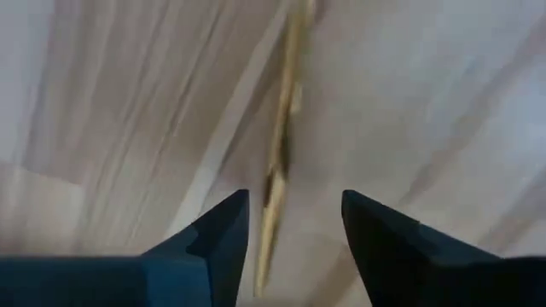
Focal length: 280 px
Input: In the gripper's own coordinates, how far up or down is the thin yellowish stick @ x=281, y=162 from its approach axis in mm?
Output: up 18
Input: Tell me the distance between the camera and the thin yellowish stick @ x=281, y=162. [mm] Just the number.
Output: 104
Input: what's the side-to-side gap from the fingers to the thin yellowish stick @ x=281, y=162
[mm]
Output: left 8
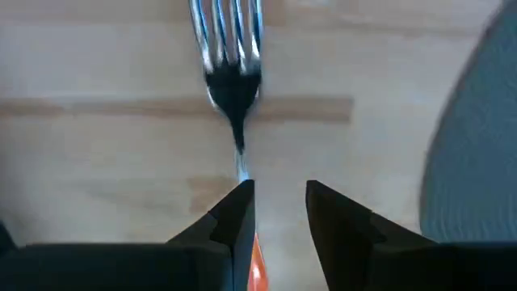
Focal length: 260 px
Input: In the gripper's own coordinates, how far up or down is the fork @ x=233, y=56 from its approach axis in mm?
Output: up 54
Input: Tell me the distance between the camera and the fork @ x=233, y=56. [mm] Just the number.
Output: 108
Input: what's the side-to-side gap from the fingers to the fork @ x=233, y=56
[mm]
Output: left 22
